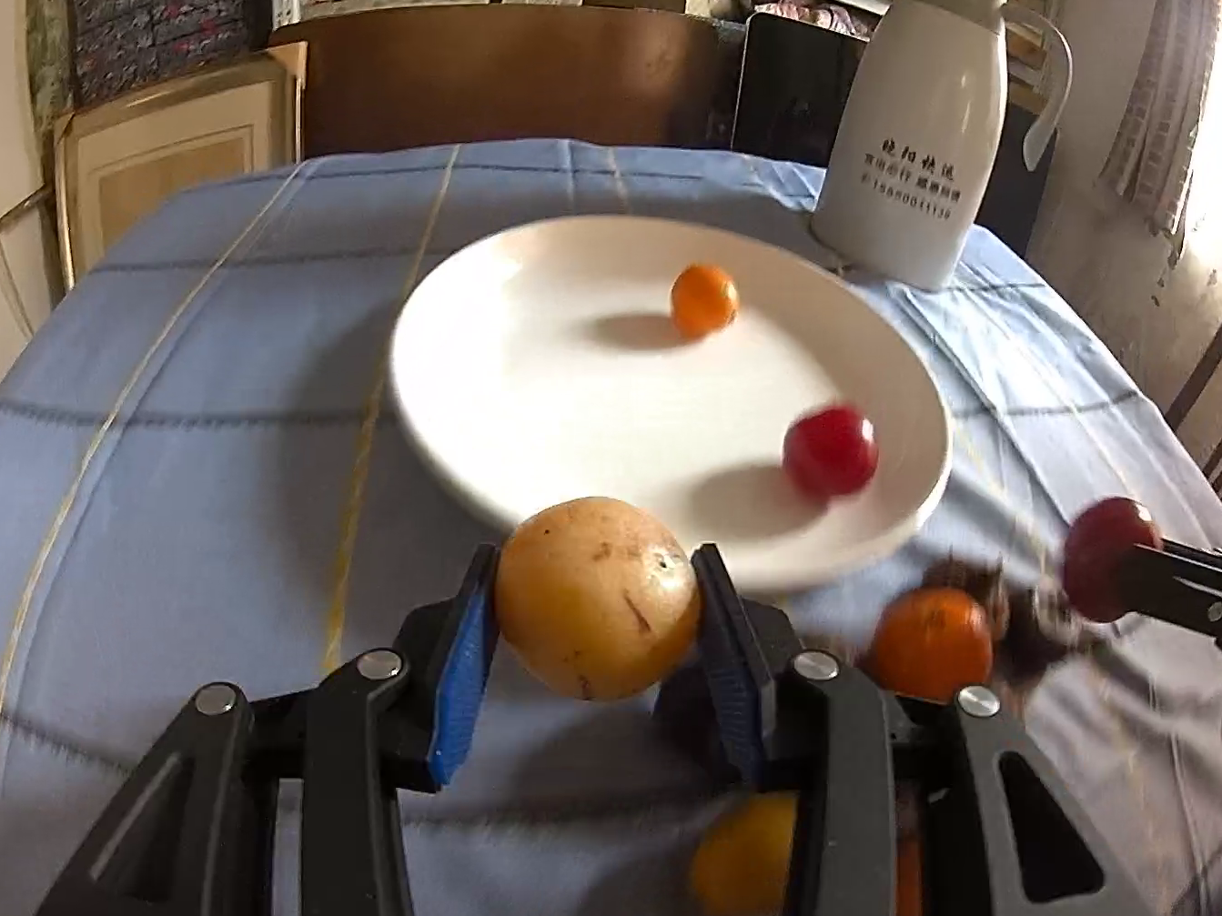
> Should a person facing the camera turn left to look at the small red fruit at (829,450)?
yes
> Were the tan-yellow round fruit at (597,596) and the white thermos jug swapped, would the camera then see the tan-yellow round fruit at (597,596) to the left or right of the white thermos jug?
right
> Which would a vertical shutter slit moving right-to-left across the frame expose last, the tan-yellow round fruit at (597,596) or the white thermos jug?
the tan-yellow round fruit
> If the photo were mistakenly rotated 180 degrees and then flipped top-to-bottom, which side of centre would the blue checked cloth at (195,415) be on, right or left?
right
